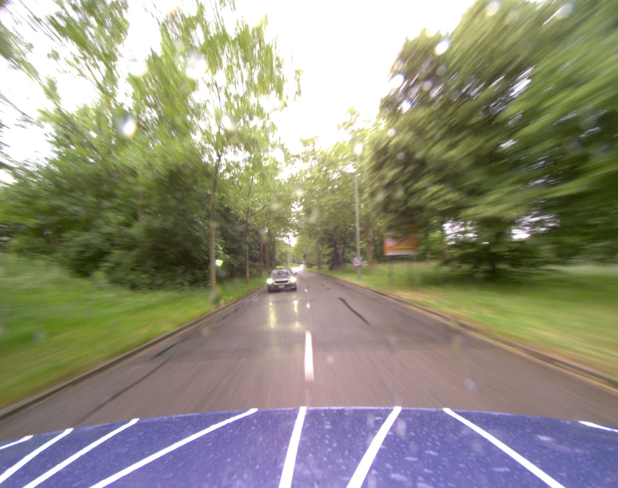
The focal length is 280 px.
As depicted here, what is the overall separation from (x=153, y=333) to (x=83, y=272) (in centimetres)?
1185

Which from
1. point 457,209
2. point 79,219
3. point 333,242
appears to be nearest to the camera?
point 457,209

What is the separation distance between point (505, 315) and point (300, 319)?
5.53 meters

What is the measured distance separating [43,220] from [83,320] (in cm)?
1167

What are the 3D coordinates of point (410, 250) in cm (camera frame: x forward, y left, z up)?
(1431, -515, -41)

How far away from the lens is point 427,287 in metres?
14.0

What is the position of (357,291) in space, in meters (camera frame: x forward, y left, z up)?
(17.61, -3.10, -3.07)

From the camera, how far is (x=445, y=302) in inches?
392

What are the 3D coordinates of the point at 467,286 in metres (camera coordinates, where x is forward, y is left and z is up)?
(12.54, -7.10, -1.94)

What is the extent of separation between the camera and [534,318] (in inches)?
255

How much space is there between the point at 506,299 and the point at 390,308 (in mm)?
3754

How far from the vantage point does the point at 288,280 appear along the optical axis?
1735 cm

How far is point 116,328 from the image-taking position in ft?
24.3

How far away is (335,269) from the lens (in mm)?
54270

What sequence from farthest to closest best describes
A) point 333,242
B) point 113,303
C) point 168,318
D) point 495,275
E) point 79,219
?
point 333,242
point 79,219
point 495,275
point 113,303
point 168,318

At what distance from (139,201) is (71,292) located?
6291 millimetres

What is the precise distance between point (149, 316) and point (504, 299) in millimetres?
11441

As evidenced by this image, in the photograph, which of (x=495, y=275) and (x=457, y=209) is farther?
(x=495, y=275)

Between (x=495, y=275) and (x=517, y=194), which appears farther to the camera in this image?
(x=495, y=275)

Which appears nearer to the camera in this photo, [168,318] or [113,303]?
[168,318]

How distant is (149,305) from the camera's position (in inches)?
459

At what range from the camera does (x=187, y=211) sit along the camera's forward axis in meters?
16.3

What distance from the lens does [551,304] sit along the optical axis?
752 cm
